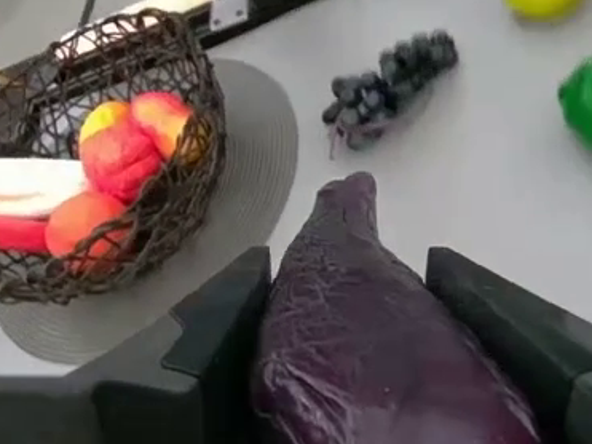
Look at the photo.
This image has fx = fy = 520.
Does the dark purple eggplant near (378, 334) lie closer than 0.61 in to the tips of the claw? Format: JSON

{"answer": false}

